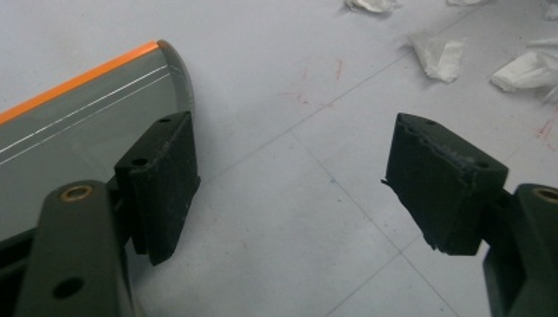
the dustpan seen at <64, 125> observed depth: 7.8 inches
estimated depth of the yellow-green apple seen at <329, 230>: not in this picture
